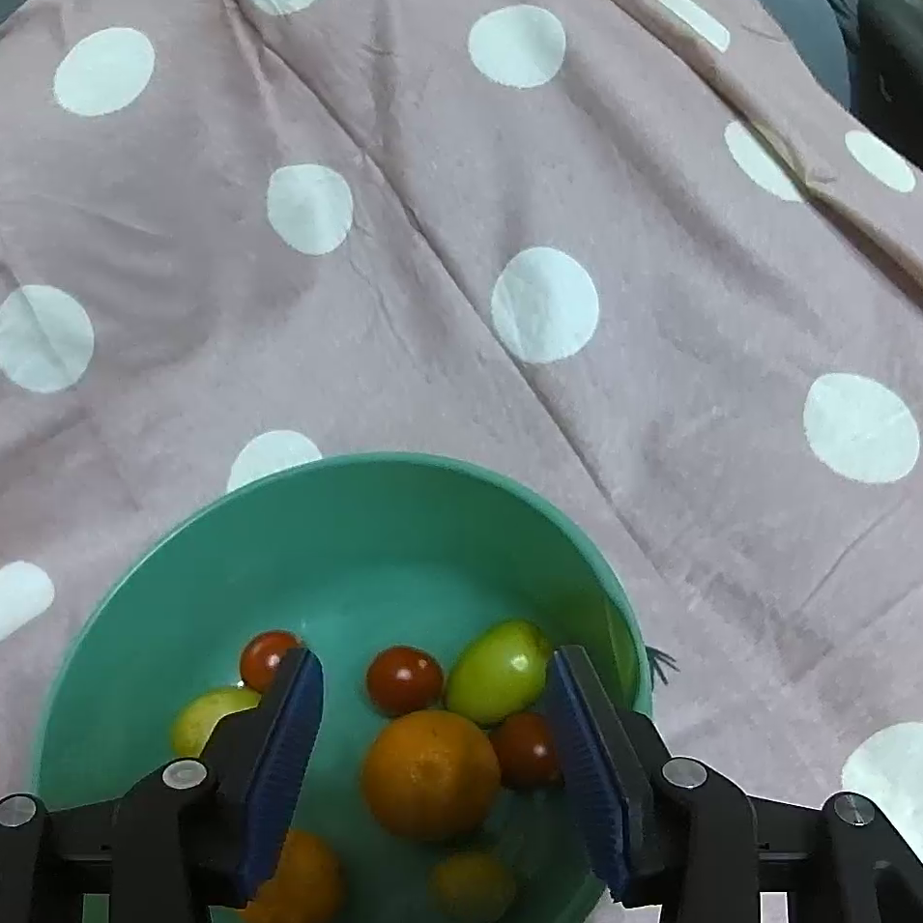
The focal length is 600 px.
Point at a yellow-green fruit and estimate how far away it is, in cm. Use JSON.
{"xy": [197, 719], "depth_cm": 21.5}
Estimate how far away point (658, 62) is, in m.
0.298
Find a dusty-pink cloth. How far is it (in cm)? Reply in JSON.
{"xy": [525, 199], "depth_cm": 32.7}
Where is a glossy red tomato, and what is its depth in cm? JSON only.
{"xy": [406, 679], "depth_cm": 21.3}
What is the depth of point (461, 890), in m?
0.154
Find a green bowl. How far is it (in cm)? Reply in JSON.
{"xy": [358, 553], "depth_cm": 24.7}
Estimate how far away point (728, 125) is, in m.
0.293
